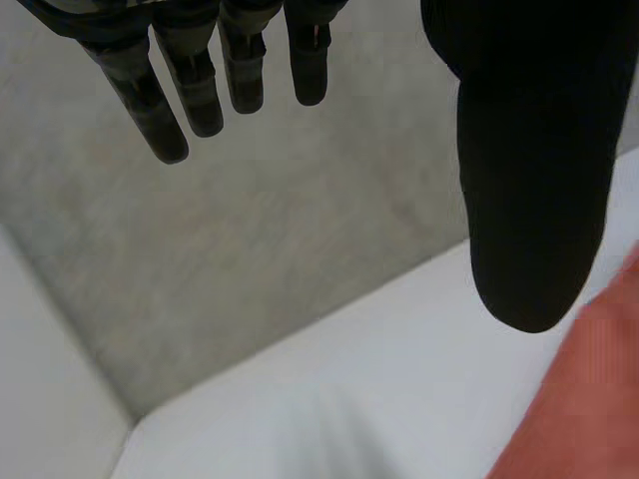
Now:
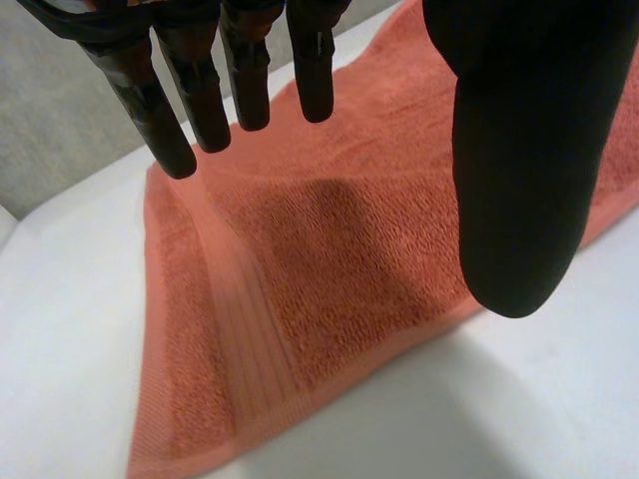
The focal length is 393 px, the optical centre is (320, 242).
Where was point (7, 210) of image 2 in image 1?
[126, 414]
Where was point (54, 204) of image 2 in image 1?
[163, 416]
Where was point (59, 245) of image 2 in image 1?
out of view
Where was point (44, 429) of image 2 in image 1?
out of view
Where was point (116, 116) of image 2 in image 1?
[227, 334]
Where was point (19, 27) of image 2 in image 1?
[168, 272]
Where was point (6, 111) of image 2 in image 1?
[144, 333]
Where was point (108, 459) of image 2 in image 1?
out of view
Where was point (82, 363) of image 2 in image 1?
out of view
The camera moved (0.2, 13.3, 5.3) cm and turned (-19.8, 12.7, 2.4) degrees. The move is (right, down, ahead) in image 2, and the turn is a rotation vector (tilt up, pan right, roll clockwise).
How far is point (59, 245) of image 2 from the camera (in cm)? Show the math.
Same point in image 1: out of view, so can't triangulate
Depth by eye: about 42.2 cm
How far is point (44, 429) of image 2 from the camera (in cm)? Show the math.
Same point in image 1: out of view, so can't triangulate
Depth by eye: about 21.2 cm
